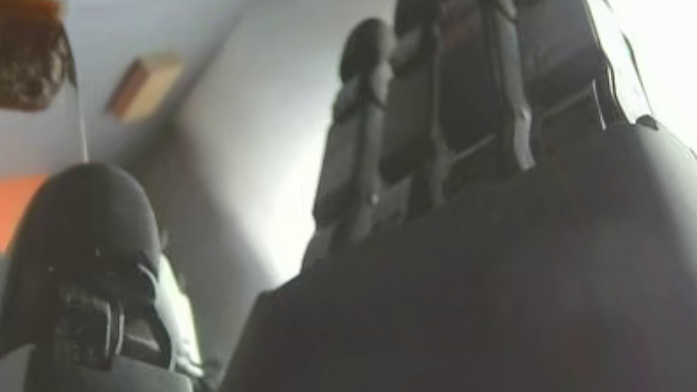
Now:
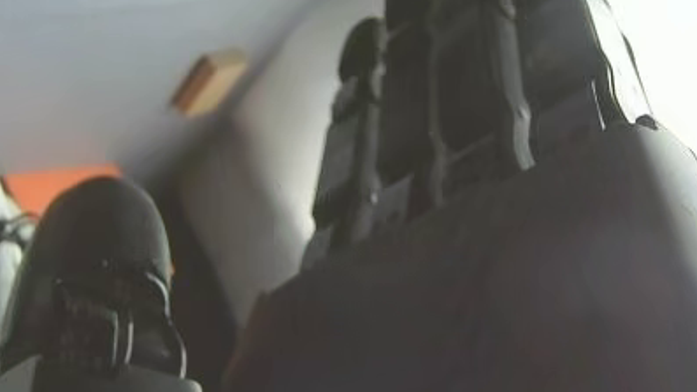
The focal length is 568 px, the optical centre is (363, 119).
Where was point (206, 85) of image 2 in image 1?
[141, 88]
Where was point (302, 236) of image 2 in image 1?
[250, 241]
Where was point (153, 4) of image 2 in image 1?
[75, 6]
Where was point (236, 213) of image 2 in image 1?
[182, 220]
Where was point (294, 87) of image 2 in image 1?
[236, 88]
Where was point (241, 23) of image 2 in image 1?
[175, 25]
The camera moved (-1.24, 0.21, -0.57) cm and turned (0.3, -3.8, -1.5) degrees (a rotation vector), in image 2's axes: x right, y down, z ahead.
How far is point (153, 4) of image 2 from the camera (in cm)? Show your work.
Match in image 1: (75, 6)
Lens distortion: small
Without the rotation = (75, 6) rotated by (-0.3, 3.8, 1.5) degrees = (124, 6)
Disparity in x = 124 − 153 = -29 px
Pixels from centre = 124 − 363 = -239 px
Depth = (focal length × move right − pixels from centre × move ahead) / disparity = (568 × (-1.24) − (-239) × (-0.57)) / (-29) = (-704.32 − 136.23) / (-29) = -840.55 / (-29) = 29.0 cm
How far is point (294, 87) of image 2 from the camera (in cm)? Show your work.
Match in image 1: (236, 88)
Lens distortion: small
Without the rotation = (236, 88) rotated by (-0.3, 3.8, 1.5) degrees = (276, 89)
Disparity in x = 276 − 294 = -18 px
Pixels from centre = 276 − 363 = -87 px
Depth = (focal length × move right − pixels from centre × move ahead) / disparity = (568 × (-1.24) − (-87) × (-0.57)) / (-18) = (-704.32 − 49.59) / (-18) = -753.91 / (-18) = 41.9 cm
